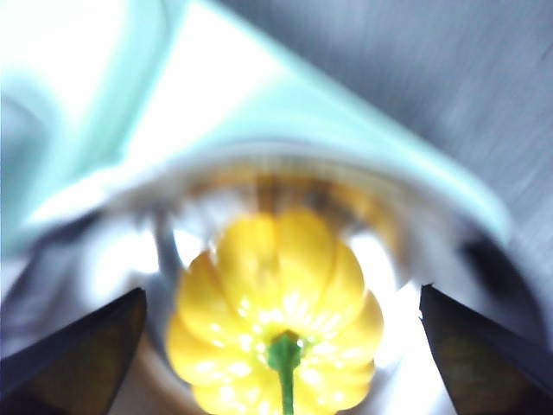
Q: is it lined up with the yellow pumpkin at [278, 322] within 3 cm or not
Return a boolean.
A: true
